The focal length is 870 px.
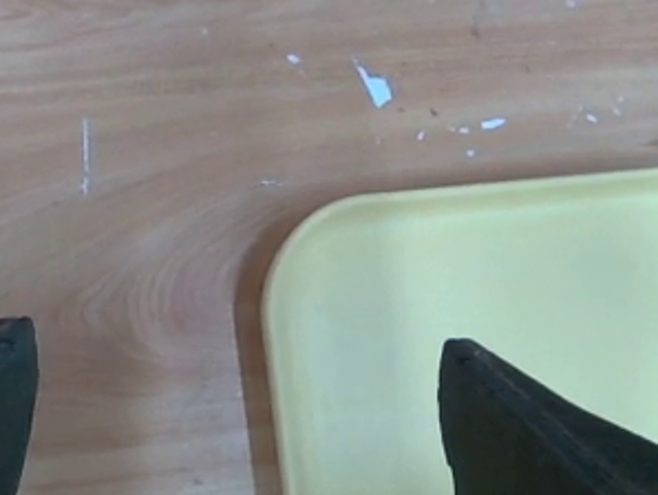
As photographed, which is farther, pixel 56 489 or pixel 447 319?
pixel 447 319

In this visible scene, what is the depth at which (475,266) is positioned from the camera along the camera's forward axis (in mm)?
277

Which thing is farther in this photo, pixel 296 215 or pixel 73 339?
pixel 296 215

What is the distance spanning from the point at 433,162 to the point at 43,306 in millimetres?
129

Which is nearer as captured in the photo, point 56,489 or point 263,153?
point 56,489

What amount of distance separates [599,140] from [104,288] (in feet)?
0.570

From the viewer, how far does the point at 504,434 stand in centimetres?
11.5

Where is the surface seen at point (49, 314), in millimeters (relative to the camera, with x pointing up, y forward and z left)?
(-19, 233, 78)

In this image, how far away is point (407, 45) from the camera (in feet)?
0.921

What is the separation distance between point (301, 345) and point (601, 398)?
0.343 ft

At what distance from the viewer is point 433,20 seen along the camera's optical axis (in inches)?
11.23

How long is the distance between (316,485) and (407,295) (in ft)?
0.206

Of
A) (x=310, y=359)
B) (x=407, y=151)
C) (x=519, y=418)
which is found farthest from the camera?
(x=407, y=151)

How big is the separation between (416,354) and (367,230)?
0.041 metres

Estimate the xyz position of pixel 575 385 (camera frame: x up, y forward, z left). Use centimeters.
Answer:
(-4.4, 28.6, -7.8)

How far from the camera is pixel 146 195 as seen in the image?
0.246 metres

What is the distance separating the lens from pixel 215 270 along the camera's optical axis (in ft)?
0.824

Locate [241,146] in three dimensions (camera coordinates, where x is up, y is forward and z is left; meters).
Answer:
(0.030, 0.258, 0.026)

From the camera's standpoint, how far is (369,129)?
273 millimetres

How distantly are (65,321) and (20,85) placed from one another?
0.068m

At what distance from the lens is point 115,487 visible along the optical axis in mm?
235

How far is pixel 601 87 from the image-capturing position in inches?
12.03

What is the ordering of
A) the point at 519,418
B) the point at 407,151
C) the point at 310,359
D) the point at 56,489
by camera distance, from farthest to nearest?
the point at 407,151, the point at 310,359, the point at 56,489, the point at 519,418
